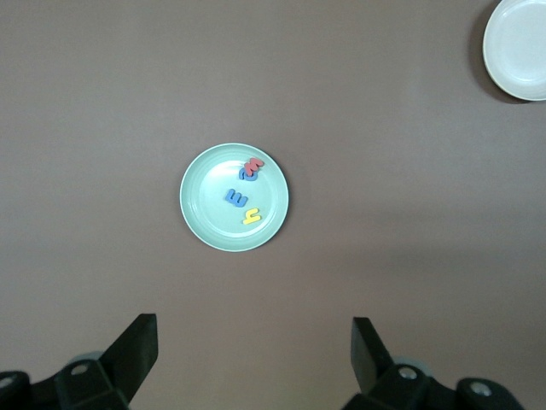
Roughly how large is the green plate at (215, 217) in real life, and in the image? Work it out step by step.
Physical size: about 20.0 cm
Opposite edges: (234, 143), (234, 251)
Size in pixels = 251 - 143 = 108 px
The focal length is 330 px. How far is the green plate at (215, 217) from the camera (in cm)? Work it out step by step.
Distance = focal length * physical size / size in pixels = 330 * 20.0 / 108 = 61.1 cm
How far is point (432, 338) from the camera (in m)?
0.659
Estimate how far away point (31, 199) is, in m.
0.638
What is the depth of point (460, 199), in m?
0.626
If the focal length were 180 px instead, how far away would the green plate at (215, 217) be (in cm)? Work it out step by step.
Distance = focal length * physical size / size in pixels = 180 * 20.0 / 108 = 33.3 cm
